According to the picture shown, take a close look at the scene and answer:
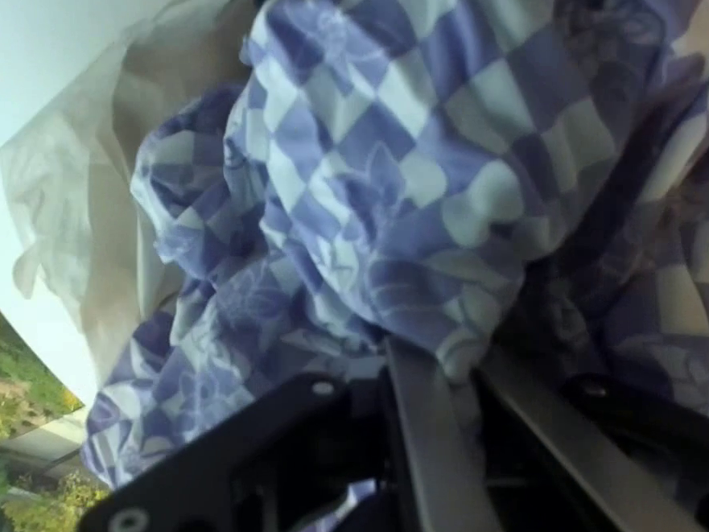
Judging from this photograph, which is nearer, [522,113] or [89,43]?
[522,113]

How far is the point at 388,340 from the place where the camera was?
0.426ft

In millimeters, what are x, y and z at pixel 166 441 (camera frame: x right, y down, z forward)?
(-51, 47, 156)

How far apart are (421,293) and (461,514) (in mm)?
52

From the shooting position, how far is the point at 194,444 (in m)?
0.097

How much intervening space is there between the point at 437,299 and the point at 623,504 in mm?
51

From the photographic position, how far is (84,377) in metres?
0.395

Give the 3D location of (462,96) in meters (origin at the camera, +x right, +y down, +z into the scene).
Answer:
(0.021, -0.034, 0.120)

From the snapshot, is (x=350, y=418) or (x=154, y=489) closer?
(x=154, y=489)

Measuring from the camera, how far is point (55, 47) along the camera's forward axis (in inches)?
9.20

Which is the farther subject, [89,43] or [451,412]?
[89,43]

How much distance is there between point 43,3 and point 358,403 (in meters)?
0.205

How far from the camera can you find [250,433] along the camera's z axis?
0.331 ft

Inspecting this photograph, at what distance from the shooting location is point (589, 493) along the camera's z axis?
0.283 feet

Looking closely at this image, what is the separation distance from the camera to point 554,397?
0.114 m

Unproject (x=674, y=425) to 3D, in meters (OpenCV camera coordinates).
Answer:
(0.059, 0.029, 0.114)

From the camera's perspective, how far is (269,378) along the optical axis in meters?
0.143

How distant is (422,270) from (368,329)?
0.021m

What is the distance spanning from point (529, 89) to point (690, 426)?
0.229 ft

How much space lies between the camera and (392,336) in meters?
0.131

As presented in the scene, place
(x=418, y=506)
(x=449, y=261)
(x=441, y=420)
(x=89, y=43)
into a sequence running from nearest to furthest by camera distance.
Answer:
(x=418, y=506) < (x=441, y=420) < (x=449, y=261) < (x=89, y=43)

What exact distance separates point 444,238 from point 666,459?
0.186 feet

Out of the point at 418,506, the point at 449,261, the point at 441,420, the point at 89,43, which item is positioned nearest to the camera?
the point at 418,506
